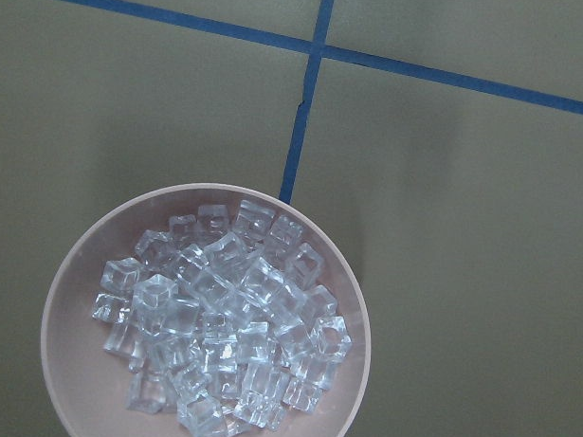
Quick one: depth of the surface at (373, 371)?
A: 0.664 m
B: 0.365 m
C: 0.201 m
B

Which of the surface at (276, 383) or the surface at (496, 289) is the shorter distance from the camera?
A: the surface at (276, 383)
B: the surface at (496, 289)
A

Distance of the surface at (107, 73) relative to the surface at (496, 289)?
A: 0.364 m
B: 0.180 m
A

What's the range from the camera to the surface at (577, 384)?
A: 0.132 m
B: 0.220 m
C: 0.366 m
C

Range to the surface at (107, 73)?
A: 0.196 m
B: 0.355 m
B

Report the depth value at the surface at (105, 103).
A: 0.217 m
B: 0.356 m
B

The surface at (542, 372) is how far from the camera?
A: 1.599 m
B: 0.365 m
C: 0.175 m
D: 0.764 m
B

